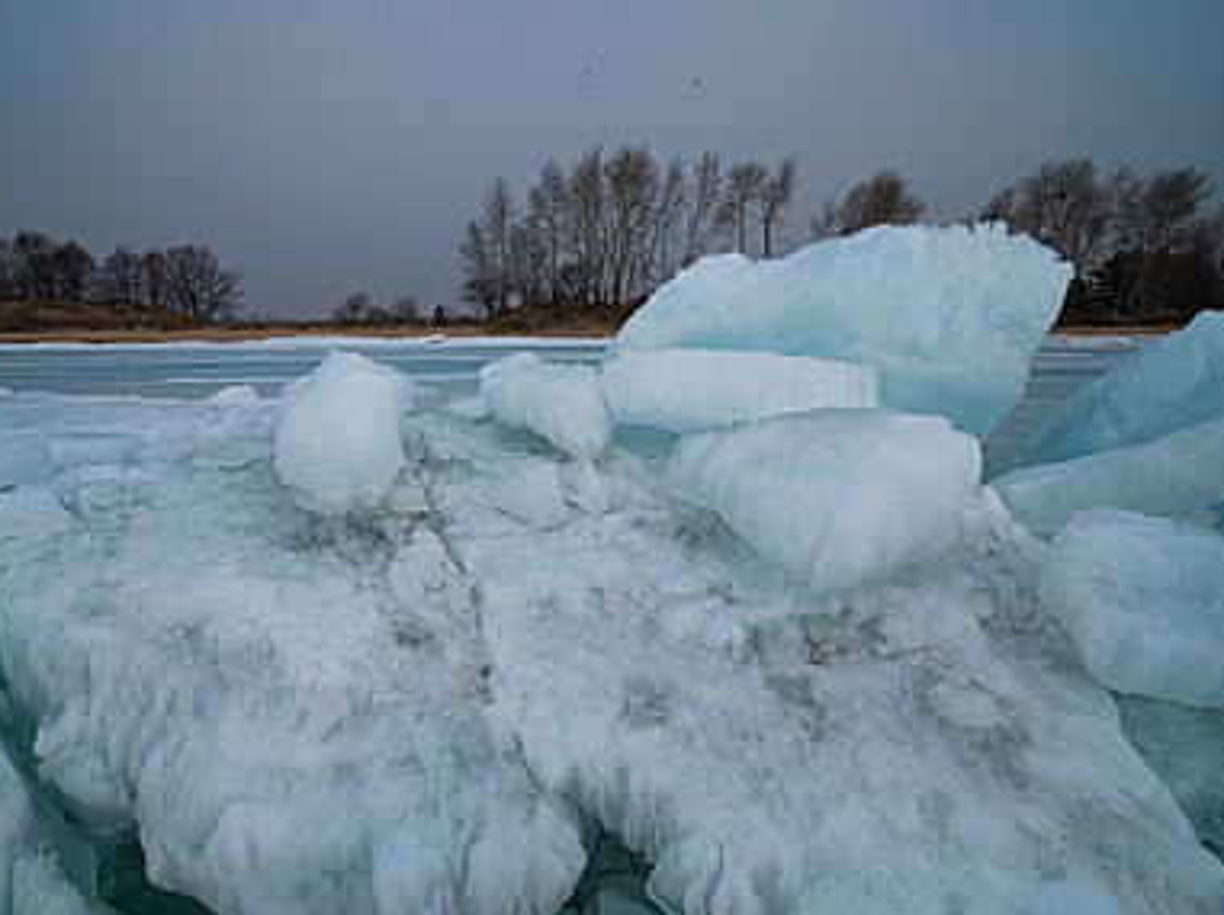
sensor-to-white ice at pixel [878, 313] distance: 2.09 m
